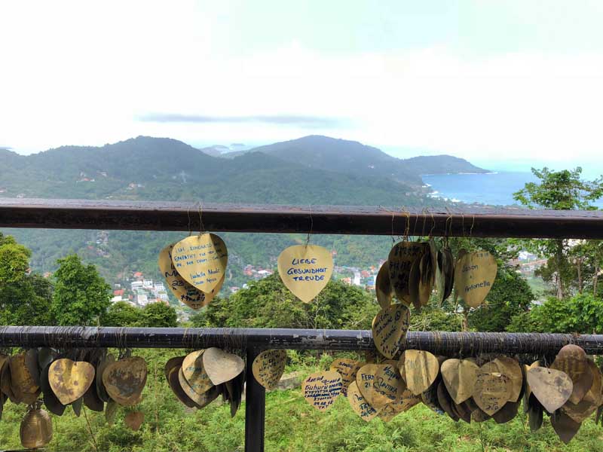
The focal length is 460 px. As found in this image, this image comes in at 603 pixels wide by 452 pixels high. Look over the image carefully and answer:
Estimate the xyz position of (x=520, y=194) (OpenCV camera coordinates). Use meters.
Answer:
(6.27, -0.90, 13.18)

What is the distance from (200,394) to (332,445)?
0.58m

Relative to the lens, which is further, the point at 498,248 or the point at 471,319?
the point at 471,319

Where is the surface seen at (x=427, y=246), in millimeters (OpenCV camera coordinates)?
(209, 34, 763)

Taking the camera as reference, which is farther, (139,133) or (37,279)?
(139,133)

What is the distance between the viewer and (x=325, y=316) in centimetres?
486

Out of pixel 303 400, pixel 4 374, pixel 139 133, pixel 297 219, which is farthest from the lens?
pixel 139 133

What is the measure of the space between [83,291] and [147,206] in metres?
2.49

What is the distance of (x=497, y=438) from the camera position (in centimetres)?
128

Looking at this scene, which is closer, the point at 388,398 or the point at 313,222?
the point at 313,222

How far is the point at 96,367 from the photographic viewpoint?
0.87 m

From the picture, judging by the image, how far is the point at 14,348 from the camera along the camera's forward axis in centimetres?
91

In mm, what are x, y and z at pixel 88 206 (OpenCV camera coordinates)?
(-329, -30, 710)

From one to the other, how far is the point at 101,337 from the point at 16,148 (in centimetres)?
5198

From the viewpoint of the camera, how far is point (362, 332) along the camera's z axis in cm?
86

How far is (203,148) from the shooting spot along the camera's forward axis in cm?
5484

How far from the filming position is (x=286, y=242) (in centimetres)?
1595

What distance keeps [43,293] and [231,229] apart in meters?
4.02

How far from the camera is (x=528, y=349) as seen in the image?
0.85m

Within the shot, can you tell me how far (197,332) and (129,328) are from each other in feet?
0.41

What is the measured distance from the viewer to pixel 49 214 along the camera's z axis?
71 cm

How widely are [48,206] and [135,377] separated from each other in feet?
1.18

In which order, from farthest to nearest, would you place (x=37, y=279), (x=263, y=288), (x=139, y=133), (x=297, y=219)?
1. (x=139, y=133)
2. (x=263, y=288)
3. (x=37, y=279)
4. (x=297, y=219)
